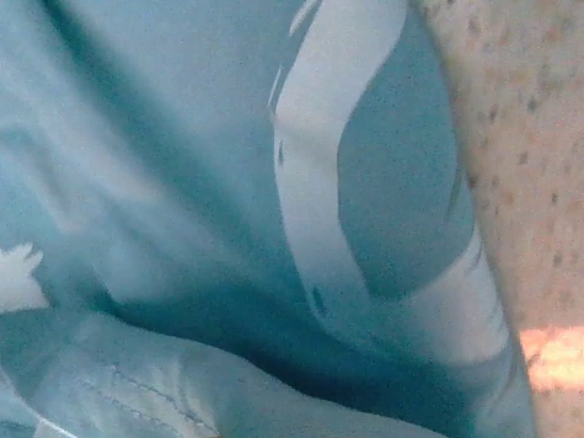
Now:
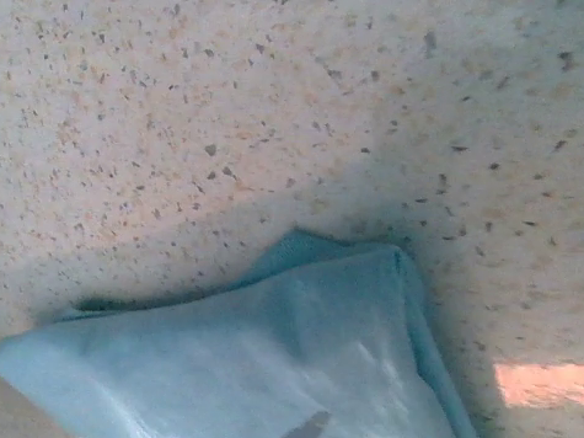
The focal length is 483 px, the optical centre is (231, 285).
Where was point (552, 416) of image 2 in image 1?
[561, 270]
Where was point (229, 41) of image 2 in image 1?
out of view
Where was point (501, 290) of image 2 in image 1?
[500, 83]
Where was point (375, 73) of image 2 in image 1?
out of view
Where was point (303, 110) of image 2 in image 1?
out of view
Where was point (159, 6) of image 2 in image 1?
out of view
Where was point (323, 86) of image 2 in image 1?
out of view
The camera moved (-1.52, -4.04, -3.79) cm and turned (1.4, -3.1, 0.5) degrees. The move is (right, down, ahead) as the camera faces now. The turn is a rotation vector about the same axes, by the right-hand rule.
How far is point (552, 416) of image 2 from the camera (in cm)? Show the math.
Match in image 1: (561, 270)
Lens distortion: small
Without the rotation = (561, 270) rotated by (-1.4, 3.1, -0.5) degrees = (601, 278)
Shift in y = 278 - 416 = -138 px
Pixels from centre = 278 - 285 = -7 px
Depth = (focal length * move down - pixels from centre * move ahead) / shift = (483 * (-4.04) - (-7) * (-3.79)) / (-138) = (-1951.32 - 26.53) / (-138) = -1977.85 / (-138) = 14.3 cm
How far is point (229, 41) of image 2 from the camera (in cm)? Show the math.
Match in image 1: out of view, so can't triangulate
Depth by eye: about 13.7 cm
